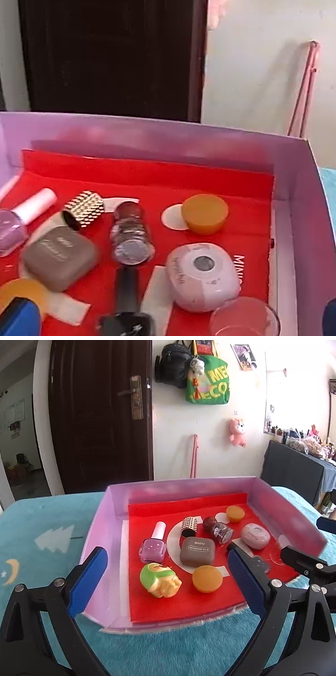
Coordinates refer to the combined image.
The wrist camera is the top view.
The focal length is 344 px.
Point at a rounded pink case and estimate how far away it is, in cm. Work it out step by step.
Location: (203, 277)
Opposite edges: (170, 283), (236, 270)
Size in the image = √((236 − 170)² + (283 − 270)²) = 67 px
True size ≈ 4.3 cm
Depth = focal length × true size / size in the image = 344 × 4.3 / 67 = 22.1 cm
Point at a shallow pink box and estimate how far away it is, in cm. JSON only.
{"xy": [319, 216], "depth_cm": 20.7}
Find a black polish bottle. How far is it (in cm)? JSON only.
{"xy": [125, 331], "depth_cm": 18.1}
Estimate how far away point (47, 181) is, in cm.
32.5
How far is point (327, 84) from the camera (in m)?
1.079
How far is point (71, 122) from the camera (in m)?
0.304
